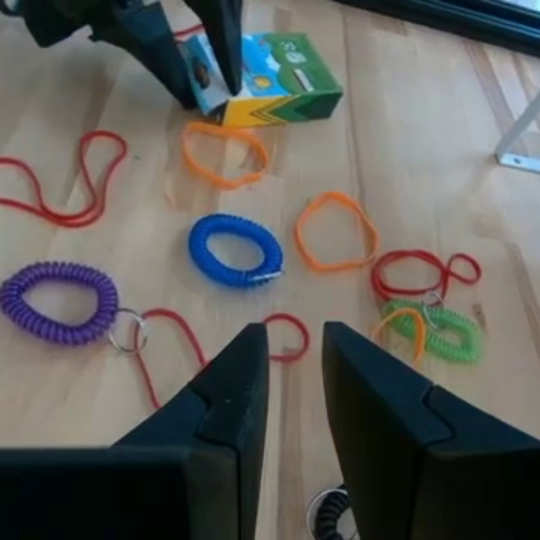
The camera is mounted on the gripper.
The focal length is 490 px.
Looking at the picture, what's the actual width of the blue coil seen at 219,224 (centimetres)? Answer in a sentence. To fit around the blue coil seen at 219,224, the fingers should spread 5.4 cm.
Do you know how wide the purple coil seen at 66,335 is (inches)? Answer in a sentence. The physical width of the purple coil seen at 66,335 comes out to 2.2 in.
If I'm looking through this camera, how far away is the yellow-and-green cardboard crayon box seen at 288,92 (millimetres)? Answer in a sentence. The yellow-and-green cardboard crayon box seen at 288,92 has a depth from the camera of 348 mm.
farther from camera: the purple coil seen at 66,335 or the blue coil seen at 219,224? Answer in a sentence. Comparing how far the purple coil seen at 66,335 and the blue coil seen at 219,224 are from the camera, the farther is the blue coil.
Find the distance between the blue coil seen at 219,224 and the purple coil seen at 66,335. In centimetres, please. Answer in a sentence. Going straight from the blue coil seen at 219,224 to the purple coil seen at 66,335 covers 11.0 cm.
